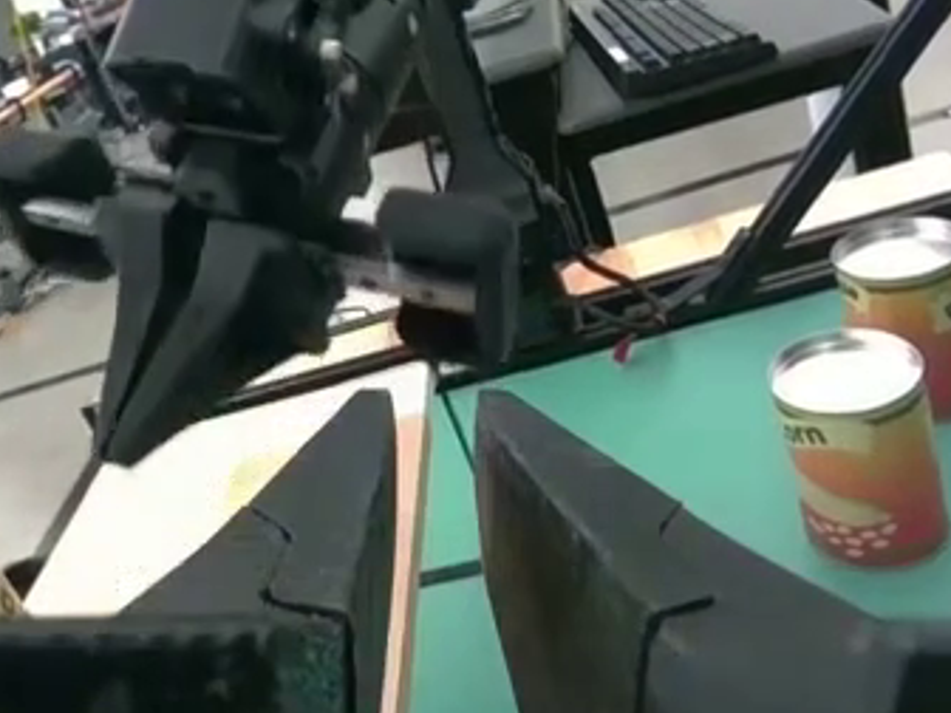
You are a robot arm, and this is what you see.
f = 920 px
the can at pixel <847, 391> depth from viewpoint	16.7 inches
